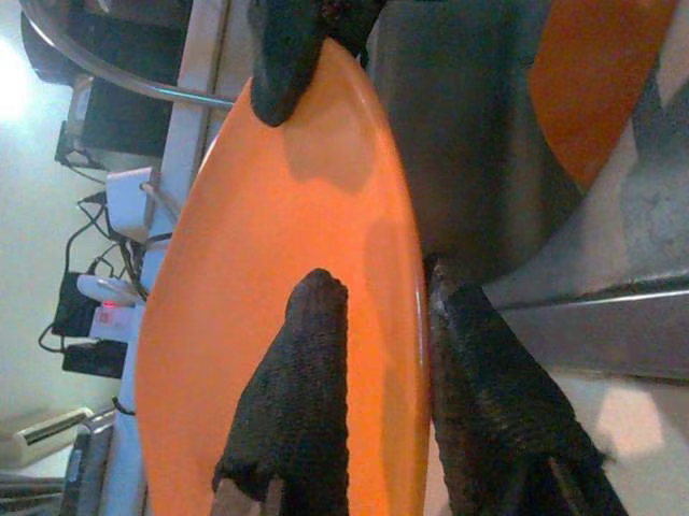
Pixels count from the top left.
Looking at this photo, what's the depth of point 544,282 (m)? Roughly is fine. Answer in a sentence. The camera is separated from point 544,282 by 0.15 metres.
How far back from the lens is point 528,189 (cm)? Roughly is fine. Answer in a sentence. Point 528,189 has a depth from the camera of 45 centimetres.
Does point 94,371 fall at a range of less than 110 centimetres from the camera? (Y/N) Y
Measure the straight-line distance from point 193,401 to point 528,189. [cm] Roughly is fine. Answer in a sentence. The vector from point 193,401 to point 528,189 has a length of 38 centimetres.
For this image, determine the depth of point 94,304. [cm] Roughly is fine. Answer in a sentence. Seen from the camera, point 94,304 lies at a depth of 52 centimetres.
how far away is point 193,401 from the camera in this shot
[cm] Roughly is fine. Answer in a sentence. From the viewpoint of this photo, point 193,401 is 22 centimetres away.
